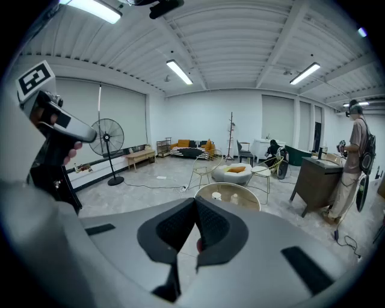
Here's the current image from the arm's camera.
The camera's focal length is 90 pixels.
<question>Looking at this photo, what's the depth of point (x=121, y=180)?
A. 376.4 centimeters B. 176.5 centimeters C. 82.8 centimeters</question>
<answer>B</answer>
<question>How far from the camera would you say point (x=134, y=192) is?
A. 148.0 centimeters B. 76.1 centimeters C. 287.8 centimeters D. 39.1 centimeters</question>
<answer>A</answer>
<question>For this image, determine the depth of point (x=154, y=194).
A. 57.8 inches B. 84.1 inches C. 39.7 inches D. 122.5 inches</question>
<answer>A</answer>
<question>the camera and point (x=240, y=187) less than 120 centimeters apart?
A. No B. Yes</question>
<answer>B</answer>
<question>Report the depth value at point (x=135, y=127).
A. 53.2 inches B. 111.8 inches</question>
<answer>B</answer>
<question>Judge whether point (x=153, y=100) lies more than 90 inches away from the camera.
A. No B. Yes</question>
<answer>B</answer>
